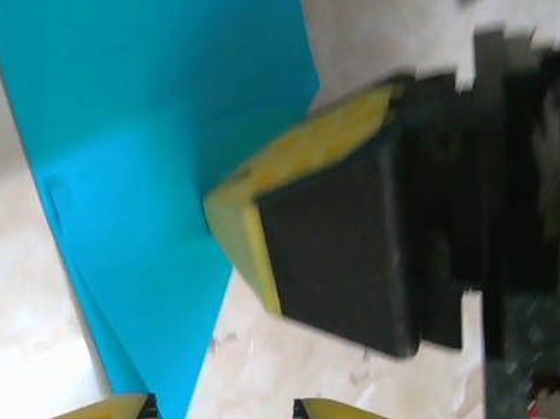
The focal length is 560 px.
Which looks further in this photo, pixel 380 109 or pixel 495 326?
pixel 380 109

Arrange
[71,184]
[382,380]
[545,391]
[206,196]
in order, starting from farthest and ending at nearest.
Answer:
[382,380] → [206,196] → [71,184] → [545,391]

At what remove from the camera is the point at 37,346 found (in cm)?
14.4

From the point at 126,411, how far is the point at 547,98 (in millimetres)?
107

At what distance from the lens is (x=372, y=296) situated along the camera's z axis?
13.8 centimetres

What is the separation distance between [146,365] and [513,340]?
105 mm

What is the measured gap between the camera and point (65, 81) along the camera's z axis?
0.460 ft

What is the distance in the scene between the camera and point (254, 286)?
15.4 centimetres

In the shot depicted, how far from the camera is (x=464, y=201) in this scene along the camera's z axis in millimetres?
129

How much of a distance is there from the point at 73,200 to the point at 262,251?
53 millimetres

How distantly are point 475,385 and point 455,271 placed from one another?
192mm

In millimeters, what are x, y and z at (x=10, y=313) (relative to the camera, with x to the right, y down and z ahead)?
(-70, 27, 138)

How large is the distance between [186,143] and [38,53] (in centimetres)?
4.9

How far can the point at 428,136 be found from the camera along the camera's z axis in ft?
0.400

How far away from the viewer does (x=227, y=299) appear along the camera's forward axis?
185 millimetres

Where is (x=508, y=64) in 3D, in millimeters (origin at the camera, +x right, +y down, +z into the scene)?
(54, -35, 139)

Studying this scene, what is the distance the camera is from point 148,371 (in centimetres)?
16.7

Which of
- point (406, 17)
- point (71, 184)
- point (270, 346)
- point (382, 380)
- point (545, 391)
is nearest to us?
point (545, 391)

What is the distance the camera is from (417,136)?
0.123 meters

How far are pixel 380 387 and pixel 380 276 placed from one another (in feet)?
0.429

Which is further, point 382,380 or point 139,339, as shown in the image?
point 382,380

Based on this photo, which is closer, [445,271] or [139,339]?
[445,271]

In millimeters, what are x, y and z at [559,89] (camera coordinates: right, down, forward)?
(59, -26, 126)
